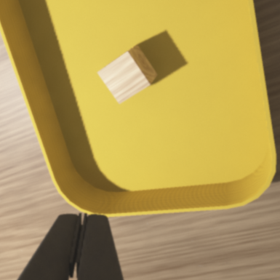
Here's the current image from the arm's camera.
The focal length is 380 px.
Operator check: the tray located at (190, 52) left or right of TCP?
Should be right.
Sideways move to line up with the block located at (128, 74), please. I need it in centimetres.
Around 1.4 cm right.
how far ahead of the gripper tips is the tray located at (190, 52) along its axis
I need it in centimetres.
20.7 cm ahead.
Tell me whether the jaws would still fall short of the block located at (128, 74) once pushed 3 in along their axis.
yes
